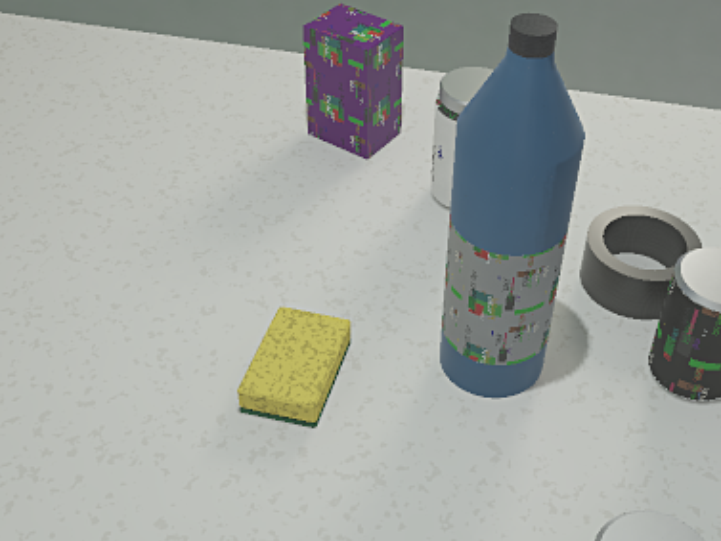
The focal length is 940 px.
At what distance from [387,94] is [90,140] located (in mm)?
319

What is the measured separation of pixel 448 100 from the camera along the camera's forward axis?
861 mm

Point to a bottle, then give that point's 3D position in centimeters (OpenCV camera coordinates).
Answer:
[509, 216], at (10.1, -3.6, 63.3)

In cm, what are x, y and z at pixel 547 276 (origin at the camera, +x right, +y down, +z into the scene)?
(13.7, 0.4, 68.2)

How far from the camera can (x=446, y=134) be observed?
0.881 meters

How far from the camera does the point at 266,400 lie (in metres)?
0.734

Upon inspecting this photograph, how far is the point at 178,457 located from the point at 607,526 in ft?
1.043

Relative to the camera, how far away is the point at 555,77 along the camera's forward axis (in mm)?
597

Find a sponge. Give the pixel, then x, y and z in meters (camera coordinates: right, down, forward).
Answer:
(295,367), at (-0.051, 0.076, 0.752)

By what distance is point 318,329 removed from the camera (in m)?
0.782

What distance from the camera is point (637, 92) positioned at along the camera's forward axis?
2517 millimetres

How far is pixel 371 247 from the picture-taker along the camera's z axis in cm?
89.8

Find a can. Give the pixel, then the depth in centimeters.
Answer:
(708, 322), 69.3 centimeters

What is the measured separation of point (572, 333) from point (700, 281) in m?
0.143

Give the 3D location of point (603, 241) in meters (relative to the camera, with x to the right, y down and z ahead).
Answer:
(0.217, -0.026, 0.830)

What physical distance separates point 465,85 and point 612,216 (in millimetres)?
184

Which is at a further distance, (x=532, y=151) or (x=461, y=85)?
(x=461, y=85)

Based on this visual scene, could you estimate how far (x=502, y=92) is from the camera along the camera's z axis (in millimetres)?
599
